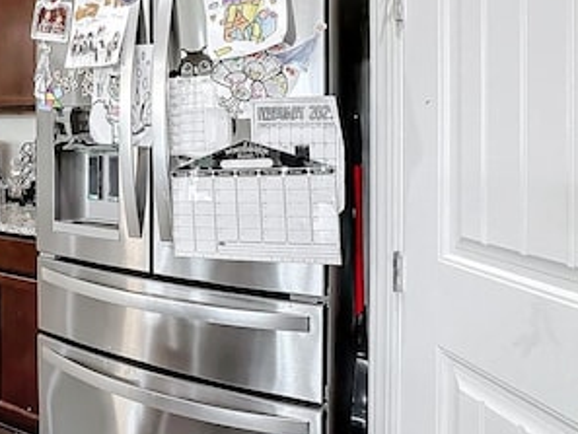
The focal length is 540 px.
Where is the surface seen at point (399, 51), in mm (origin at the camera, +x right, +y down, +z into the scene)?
(230, -365, 1209)

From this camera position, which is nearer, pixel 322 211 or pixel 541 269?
pixel 541 269

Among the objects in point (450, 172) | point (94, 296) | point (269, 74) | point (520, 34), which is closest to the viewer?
point (520, 34)

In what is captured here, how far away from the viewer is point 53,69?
1.53 m

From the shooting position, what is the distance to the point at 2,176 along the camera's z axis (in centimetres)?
283

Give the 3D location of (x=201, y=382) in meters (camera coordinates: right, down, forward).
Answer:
(-0.25, 0.44, 1.53)

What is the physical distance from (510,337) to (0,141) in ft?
9.00

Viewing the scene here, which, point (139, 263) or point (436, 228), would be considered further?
point (139, 263)

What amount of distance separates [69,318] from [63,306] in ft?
0.14

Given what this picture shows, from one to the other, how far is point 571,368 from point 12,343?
1.96 metres

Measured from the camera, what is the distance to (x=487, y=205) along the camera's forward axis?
1.06 m

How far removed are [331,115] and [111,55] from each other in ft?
2.07

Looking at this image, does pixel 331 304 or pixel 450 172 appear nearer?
pixel 450 172

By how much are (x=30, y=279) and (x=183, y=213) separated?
1.03 m

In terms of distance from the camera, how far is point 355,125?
1610 millimetres

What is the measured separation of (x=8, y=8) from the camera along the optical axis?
237cm

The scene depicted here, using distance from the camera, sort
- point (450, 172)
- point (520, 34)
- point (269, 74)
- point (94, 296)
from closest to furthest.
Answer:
point (520, 34) < point (450, 172) < point (269, 74) < point (94, 296)

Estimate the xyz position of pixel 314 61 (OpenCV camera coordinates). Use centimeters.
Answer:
(6, -38, 131)

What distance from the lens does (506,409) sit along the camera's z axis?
1.10 m

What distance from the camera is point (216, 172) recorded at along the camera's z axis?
138 centimetres

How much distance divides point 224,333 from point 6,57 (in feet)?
6.26

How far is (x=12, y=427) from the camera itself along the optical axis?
2292 mm

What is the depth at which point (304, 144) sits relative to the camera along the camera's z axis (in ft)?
4.36
